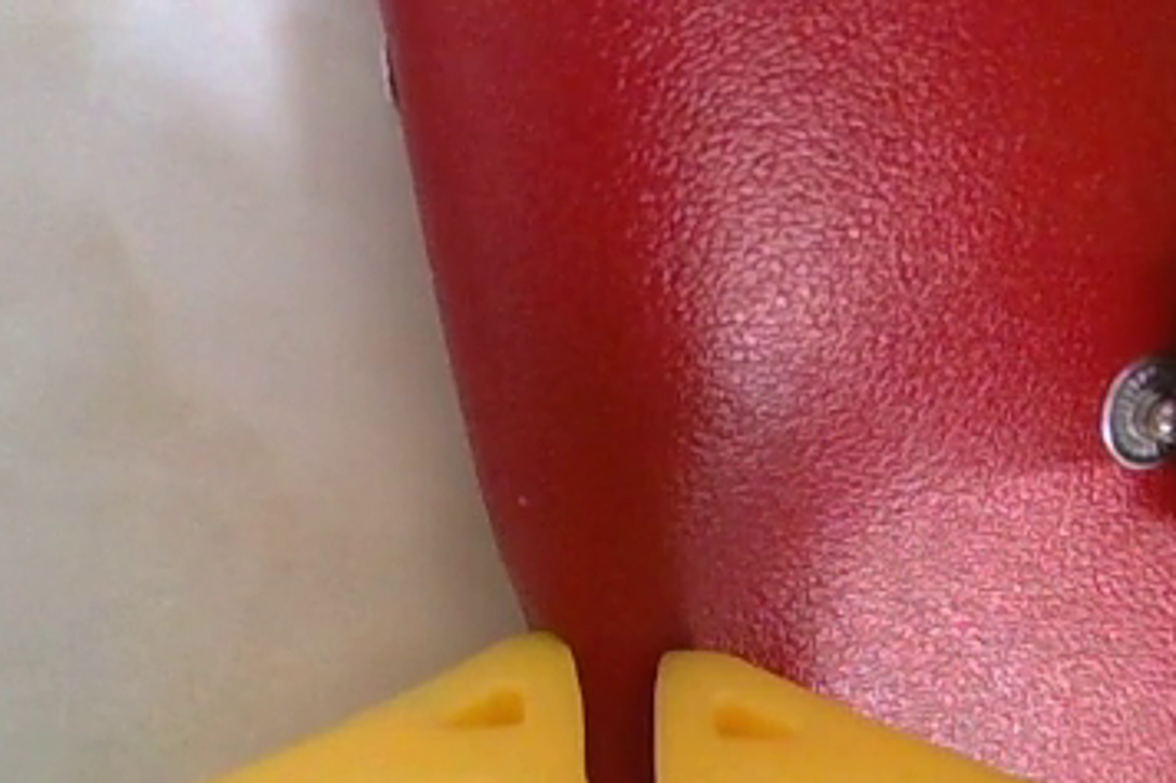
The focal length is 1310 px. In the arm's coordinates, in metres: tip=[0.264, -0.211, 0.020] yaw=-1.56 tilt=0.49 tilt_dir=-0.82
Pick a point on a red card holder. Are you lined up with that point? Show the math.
Red card holder: pixel (870, 199)
Going straight down, the gripper lands at: (586, 666)
Offset right in the image ≈ 0.011 m
Offset up in the image ≈ 0.039 m
Image right, in the arm's axes = (cos(yaw), sin(yaw)) = (cos(-1.56), sin(-1.56)) = (0.011, -1.000)
Image up, in the arm's axes = (-sin(yaw), cos(yaw)) = (1.000, 0.011)
Move = offset right × image right + offset up × image up = 0.011 × (0.011, -1.000) + 0.039 × (1.000, 0.011) = (0.039, -0.011) m
New position = tip + move = (0.264, -0.211) + (0.039, -0.011) = (0.303, -0.222) m
Length of the move = √(0.039² + (-0.011)²) = 0.041 m
Lined up (within 0.02 m)? 0.041 ≥ 0.02, so no
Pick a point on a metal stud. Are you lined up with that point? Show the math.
Metal stud: pixel (1141, 411)
Going straight down, the gripper lands at: (586, 666)
Offset right in the image ≈ 0.034 m
Offset up in the image ≈ 0.023 m
Image right, in the arm's axes = (cos(yaw), sin(yaw)) = (cos(-1.56), sin(-1.56)) = (0.011, -1.000)
Image up, in the arm's axes = (-sin(yaw), cos(yaw)) = (1.000, 0.011)
Move = offset right × image right + offset up × image up = 0.034 × (0.011, -1.000) + 0.023 × (1.000, 0.011) = (0.023, -0.034) m
New position = tip + move = (0.264, -0.211) + (0.023, -0.034) = (0.287, -0.245) m
Length of the move = √(0.023² + (-0.034)²) = 0.041 m
Lined up (within 0.02 m)? 0.041 ≥ 0.02, so no
